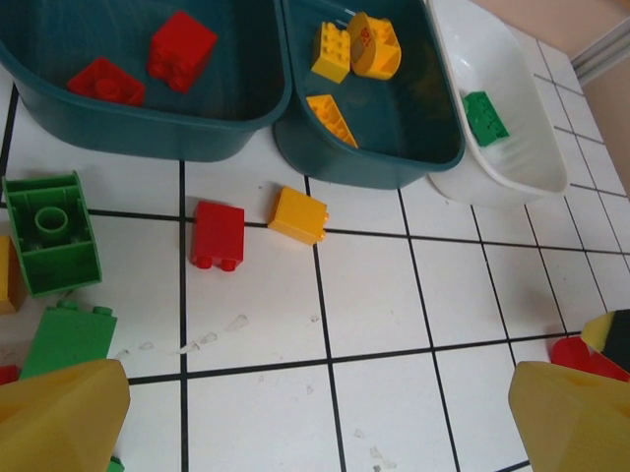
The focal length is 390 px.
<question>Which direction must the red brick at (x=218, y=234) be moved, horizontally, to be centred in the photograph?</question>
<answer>right</answer>
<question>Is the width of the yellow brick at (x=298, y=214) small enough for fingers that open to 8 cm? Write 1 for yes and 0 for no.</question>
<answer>1</answer>
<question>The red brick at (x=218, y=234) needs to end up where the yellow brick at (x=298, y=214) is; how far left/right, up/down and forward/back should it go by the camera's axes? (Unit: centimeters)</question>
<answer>5.1 right, 1.5 up, 3.6 forward</answer>
